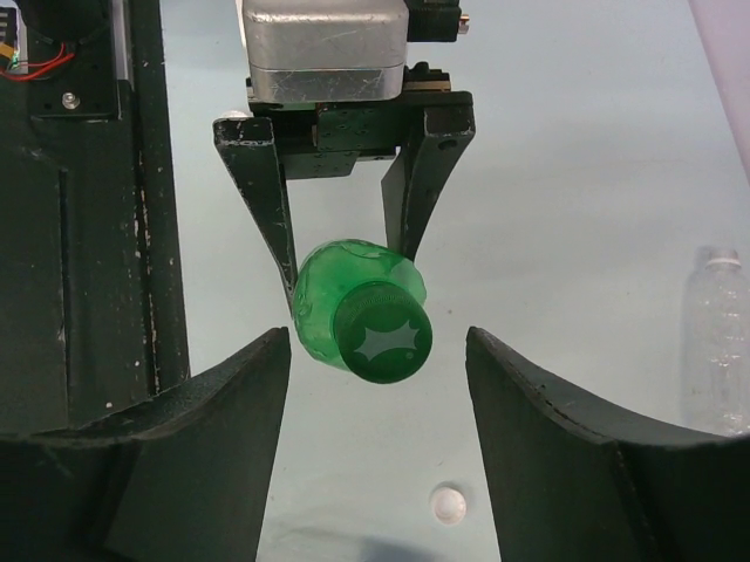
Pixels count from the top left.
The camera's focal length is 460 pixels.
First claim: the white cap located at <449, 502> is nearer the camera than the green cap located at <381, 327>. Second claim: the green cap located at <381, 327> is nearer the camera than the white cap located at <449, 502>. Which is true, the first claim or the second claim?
the second claim
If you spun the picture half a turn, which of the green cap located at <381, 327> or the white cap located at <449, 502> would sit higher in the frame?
the white cap
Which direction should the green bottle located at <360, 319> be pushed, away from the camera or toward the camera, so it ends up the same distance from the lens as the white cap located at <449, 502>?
away from the camera
